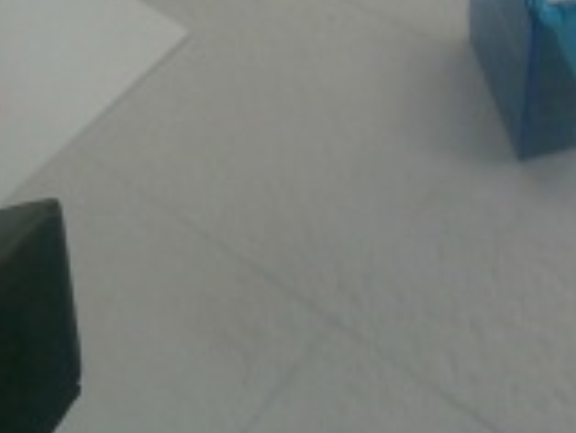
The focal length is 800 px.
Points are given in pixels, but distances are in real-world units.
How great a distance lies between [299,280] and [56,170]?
8.4 cm

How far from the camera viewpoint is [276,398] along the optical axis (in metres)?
0.20

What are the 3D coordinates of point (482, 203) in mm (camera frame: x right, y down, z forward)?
(53, -3, 211)

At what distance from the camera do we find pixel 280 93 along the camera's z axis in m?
0.24

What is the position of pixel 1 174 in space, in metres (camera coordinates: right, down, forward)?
(-0.083, -0.013, 0.248)

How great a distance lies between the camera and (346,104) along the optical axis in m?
0.24

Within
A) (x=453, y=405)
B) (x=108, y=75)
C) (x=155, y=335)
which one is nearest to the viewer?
(x=453, y=405)

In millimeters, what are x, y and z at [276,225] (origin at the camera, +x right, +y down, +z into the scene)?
(-2, 2, 221)

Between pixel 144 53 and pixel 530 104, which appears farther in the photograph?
pixel 144 53

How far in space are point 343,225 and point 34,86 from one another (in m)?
0.12

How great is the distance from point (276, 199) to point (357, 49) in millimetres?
58

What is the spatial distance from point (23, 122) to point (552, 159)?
0.16 meters

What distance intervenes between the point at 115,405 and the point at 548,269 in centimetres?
11.3

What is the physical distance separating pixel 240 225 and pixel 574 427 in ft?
0.33

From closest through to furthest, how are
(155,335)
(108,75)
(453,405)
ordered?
(453,405)
(155,335)
(108,75)

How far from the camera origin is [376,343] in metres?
0.20

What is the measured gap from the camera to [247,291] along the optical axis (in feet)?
0.70

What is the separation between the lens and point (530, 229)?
0.671 ft

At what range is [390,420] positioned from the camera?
7.39 inches

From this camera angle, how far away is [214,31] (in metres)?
0.26

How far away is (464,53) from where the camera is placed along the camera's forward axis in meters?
0.24

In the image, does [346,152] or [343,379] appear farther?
[346,152]
